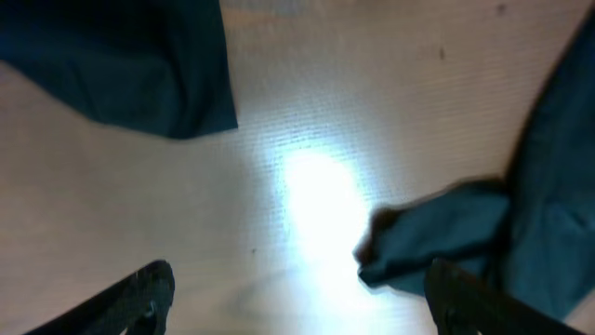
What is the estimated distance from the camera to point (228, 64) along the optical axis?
0.546 feet

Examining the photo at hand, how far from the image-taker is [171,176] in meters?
0.198

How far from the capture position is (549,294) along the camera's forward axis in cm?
23.8

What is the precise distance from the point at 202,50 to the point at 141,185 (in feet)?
0.325

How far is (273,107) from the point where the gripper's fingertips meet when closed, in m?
0.113

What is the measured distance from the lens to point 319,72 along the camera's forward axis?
175 mm

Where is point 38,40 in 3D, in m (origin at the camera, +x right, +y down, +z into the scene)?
(-0.126, -0.062, 0.144)

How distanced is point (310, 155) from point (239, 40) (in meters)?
0.081

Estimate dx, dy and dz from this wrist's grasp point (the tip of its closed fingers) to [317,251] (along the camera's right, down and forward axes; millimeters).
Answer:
(14, 32, 142)

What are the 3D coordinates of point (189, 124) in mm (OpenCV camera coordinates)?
(-63, -25, 171)

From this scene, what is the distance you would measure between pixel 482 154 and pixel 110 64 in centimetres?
23.4

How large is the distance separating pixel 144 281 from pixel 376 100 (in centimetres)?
15.5

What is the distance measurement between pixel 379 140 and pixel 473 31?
0.081 m

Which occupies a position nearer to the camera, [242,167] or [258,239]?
[242,167]

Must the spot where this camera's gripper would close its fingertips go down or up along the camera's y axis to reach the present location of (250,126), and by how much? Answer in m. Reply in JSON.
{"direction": "up", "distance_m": 0.060}

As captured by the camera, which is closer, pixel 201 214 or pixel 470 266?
pixel 201 214

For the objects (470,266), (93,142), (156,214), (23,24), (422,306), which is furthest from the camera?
(422,306)

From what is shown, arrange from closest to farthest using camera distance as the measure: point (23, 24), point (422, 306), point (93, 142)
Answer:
point (23, 24), point (93, 142), point (422, 306)

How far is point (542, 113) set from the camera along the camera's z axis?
0.195 m

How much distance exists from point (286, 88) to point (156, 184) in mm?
107

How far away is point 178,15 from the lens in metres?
0.153

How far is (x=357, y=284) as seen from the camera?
258 millimetres

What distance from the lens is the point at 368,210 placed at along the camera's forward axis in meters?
0.223

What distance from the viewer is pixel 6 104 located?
0.553 feet

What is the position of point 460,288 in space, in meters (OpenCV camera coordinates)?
(0.040, 0.030, 0.075)

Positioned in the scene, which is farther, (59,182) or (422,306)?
(422,306)

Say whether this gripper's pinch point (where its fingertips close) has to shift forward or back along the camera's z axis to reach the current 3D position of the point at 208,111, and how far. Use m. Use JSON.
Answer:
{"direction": "forward", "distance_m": 0.074}
